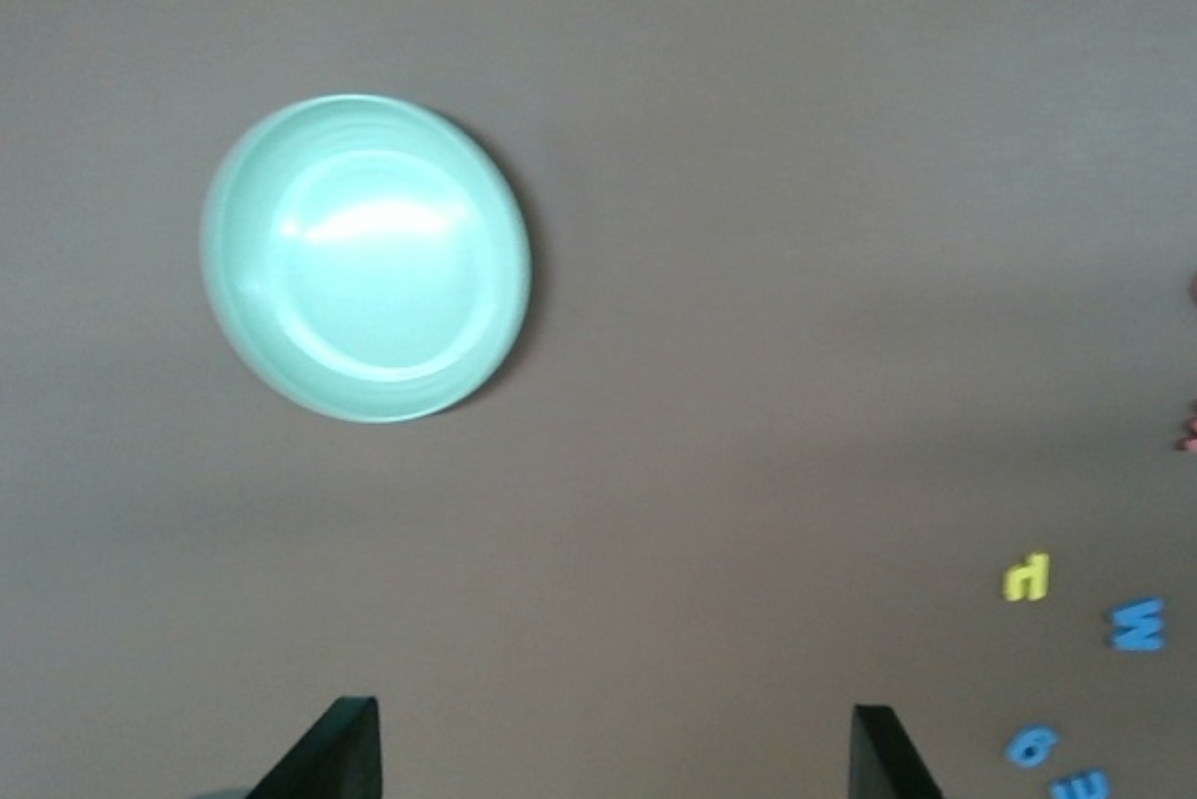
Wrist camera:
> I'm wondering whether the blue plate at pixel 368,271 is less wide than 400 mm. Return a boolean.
True
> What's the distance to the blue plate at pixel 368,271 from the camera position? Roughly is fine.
0.51 m or so.
